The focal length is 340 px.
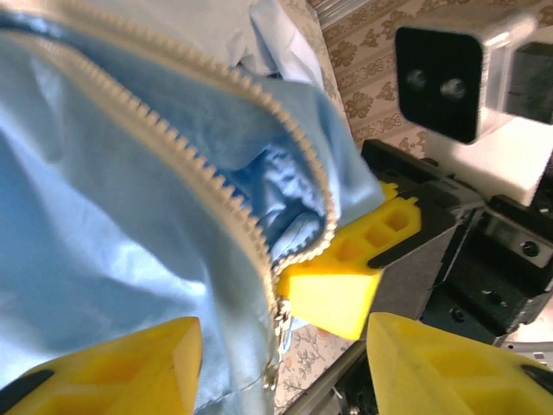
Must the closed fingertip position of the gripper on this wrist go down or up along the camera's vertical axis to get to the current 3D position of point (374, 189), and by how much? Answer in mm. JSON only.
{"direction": "up", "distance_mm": 41}

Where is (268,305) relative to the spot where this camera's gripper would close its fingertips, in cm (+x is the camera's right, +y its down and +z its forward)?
(-0.5, -0.2, 1.6)

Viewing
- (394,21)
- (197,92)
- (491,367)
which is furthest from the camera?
(394,21)

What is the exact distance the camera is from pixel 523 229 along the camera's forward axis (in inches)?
4.96

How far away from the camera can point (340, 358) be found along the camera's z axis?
443 mm

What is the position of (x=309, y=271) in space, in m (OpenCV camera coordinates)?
(0.010, 0.022, 0.114)

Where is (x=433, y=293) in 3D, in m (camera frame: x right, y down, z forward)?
(0.070, 0.039, 0.152)

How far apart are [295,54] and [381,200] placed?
15.67 inches

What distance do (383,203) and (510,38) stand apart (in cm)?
6.6

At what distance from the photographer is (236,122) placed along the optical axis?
9.9 cm

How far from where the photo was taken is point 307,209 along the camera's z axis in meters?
0.114

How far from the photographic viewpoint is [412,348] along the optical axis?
0.229ft

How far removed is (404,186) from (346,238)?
4.3 cm

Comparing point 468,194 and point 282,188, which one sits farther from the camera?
point 468,194

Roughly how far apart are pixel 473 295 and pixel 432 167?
0.058 meters

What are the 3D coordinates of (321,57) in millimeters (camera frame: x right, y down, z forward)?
(94, -336, 748)

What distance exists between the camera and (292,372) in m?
0.350

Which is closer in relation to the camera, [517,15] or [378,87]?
[517,15]

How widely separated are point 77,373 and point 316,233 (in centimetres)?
7.5

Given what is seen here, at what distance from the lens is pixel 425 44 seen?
11.7cm

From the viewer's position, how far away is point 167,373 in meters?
0.067

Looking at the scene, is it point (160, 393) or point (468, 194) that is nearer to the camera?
point (160, 393)

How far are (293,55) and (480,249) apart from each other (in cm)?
40.6

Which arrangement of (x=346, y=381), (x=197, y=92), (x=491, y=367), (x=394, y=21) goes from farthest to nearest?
(x=394, y=21) > (x=346, y=381) > (x=197, y=92) > (x=491, y=367)

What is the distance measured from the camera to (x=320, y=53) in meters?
0.752

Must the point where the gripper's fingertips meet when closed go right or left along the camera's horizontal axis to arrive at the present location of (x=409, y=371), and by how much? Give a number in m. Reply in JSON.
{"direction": "right", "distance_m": 0.023}

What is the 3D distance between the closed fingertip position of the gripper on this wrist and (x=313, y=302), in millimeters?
27
